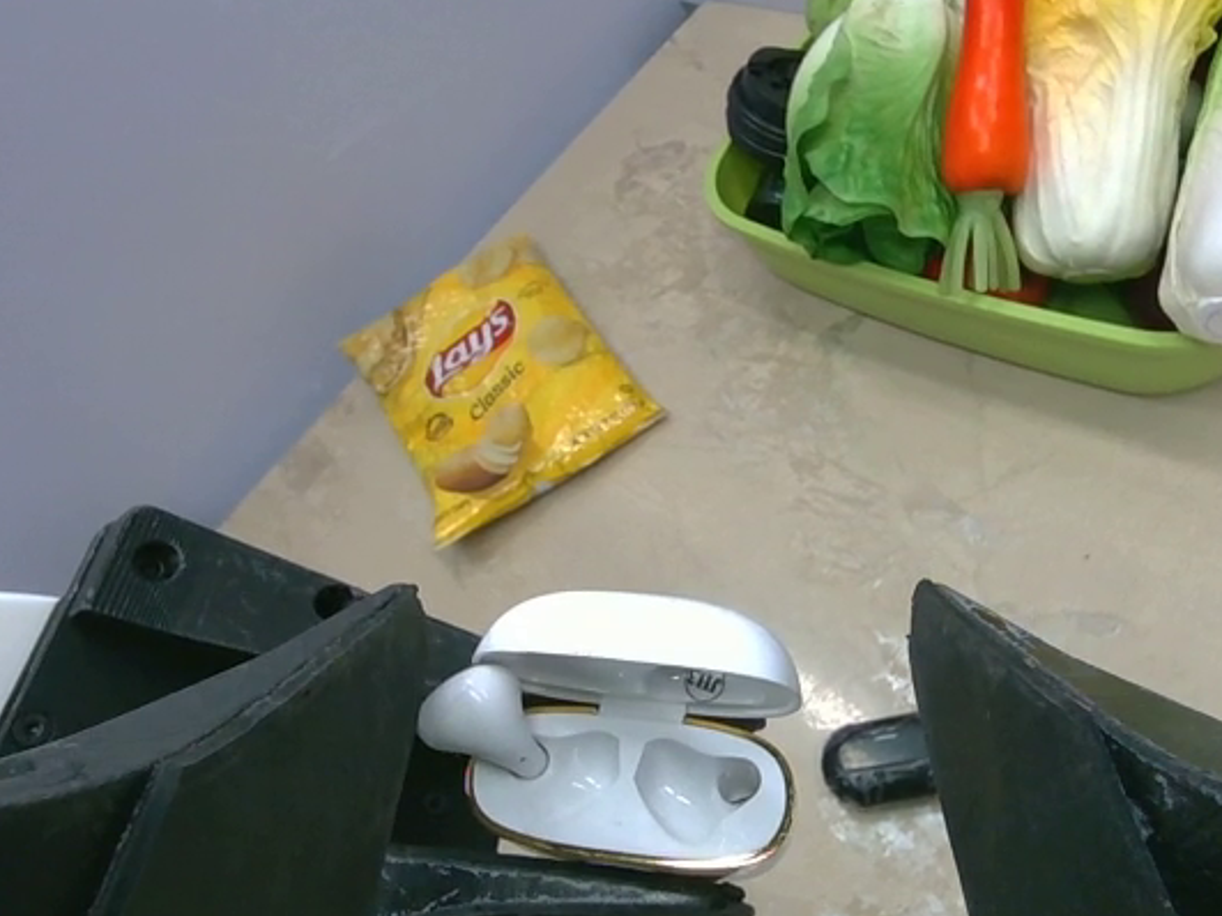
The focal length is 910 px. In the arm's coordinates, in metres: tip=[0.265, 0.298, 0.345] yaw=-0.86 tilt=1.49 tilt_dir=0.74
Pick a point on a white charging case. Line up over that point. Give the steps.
White charging case: pixel (636, 785)
Spot straight below the gripper: (665, 603)
Error right in the image ≈ -0.009 m
Error up in the image ≈ -0.026 m
Image right, in the arm's axes = (cos(yaw), sin(yaw)) = (cos(-0.86), sin(-0.86)) = (0.652, -0.758)
Image up, in the arm's axes = (-sin(yaw), cos(yaw)) = (0.758, 0.652)
Move = error right × image right + error up × image up = -0.009 × (0.652, -0.758) + (-0.026) × (0.758, 0.652) = (-0.026, -0.010) m
Target = tip + move = (0.265, 0.298) + (-0.026, -0.010) = (0.239, 0.288) m
Length of the move = √((-0.026)² + (-0.010)²) = 0.028 m
Lined up before moving (within 0.02 m)? 0.028 ≥ 0.02, so no
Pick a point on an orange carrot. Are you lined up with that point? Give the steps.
Orange carrot: pixel (986, 70)
Spot straight below the gripper: (665, 603)
Error right in the image ≈ 0.105 m
Error up in the image ≈ 0.340 m
Image right, in the arm's axes = (cos(yaw), sin(yaw)) = (cos(-0.86), sin(-0.86)) = (0.652, -0.758)
Image up, in the arm's axes = (-sin(yaw), cos(yaw)) = (0.758, 0.652)
Move = error right × image right + error up × image up = 0.105 × (0.652, -0.758) + 0.340 × (0.758, 0.652) = (0.326, 0.142) m
Target = tip + move = (0.265, 0.298) + (0.326, 0.142) = (0.591, 0.440) m
Length of the move = √(0.326² + 0.142²) = 0.356 m
Lined up (within 0.02 m)? 0.356 ≥ 0.02, so no
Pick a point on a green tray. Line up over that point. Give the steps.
Green tray: pixel (960, 321)
Spot straight below the gripper: (665, 603)
Error right in the image ≈ 0.071 m
Error up in the image ≈ 0.291 m
Image right, in the arm's axes = (cos(yaw), sin(yaw)) = (cos(-0.86), sin(-0.86)) = (0.652, -0.758)
Image up, in the arm's axes = (-sin(yaw), cos(yaw)) = (0.758, 0.652)
Move = error right × image right + error up × image up = 0.071 × (0.652, -0.758) + 0.291 × (0.758, 0.652) = (0.267, 0.136) m
Target = tip + move = (0.265, 0.298) + (0.267, 0.136) = (0.532, 0.434) m
Length of the move = √(0.267² + 0.136²) = 0.300 m
Lined up before moving (within 0.02 m)? 0.300 ≥ 0.02, so no
